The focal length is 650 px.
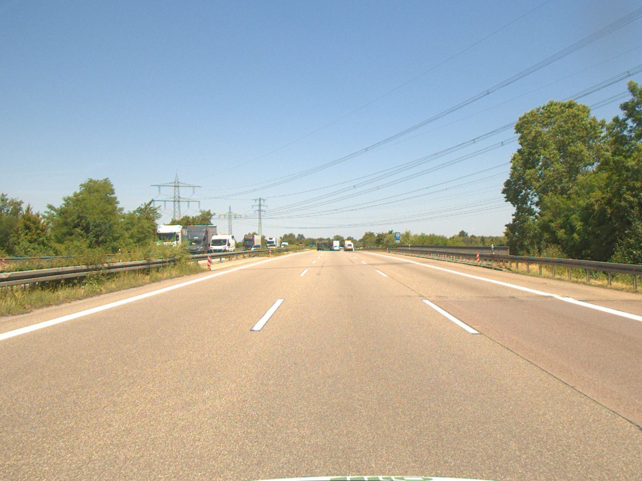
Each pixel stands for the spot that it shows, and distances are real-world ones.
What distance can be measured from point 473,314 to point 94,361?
26.7 feet

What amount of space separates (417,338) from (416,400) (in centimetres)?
412

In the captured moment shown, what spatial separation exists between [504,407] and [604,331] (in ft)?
20.0

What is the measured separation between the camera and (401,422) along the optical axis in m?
5.60

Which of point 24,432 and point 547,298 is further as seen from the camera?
point 547,298

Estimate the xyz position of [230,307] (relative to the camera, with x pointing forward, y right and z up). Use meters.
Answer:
(15.32, -2.12, -1.49)

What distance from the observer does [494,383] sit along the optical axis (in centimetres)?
706

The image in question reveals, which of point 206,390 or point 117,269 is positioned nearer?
point 206,390

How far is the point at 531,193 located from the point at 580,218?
19917 mm

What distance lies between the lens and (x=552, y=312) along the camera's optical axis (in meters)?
14.2

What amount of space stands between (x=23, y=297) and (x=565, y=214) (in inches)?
1304

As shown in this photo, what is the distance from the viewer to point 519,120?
59982 millimetres

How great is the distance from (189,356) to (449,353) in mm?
3567

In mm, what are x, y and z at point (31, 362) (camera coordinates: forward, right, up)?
(8461, -3703, -1484)

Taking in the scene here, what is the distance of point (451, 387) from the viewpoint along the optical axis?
6933mm

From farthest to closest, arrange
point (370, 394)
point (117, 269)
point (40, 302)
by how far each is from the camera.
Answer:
point (117, 269) → point (40, 302) → point (370, 394)

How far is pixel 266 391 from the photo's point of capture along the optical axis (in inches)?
263

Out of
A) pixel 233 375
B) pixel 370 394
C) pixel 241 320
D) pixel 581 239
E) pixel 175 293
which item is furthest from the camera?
pixel 581 239

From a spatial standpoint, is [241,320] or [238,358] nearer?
[238,358]

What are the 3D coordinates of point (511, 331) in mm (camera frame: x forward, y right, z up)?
(11257, 3353, -1522)

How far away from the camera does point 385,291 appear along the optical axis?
19.9 m

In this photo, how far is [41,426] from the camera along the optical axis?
5442mm

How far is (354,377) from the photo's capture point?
24.0 feet
